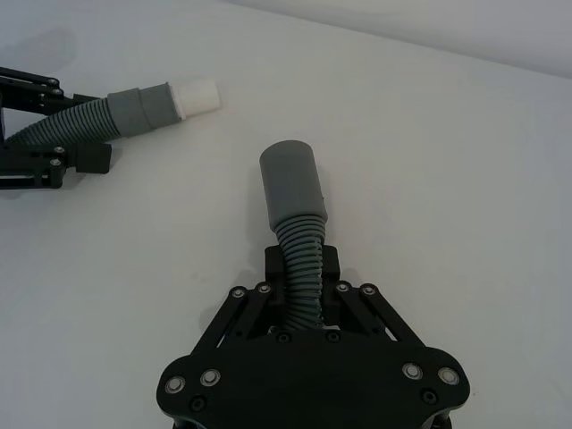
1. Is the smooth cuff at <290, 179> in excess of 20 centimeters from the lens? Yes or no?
no
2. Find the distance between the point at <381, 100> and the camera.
20.5 centimeters
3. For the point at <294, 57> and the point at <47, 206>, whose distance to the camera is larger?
the point at <294, 57>
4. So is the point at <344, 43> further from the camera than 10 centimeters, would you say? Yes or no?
yes
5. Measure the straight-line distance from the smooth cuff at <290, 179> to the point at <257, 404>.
10.0 centimeters
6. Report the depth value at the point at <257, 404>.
9.2 centimeters
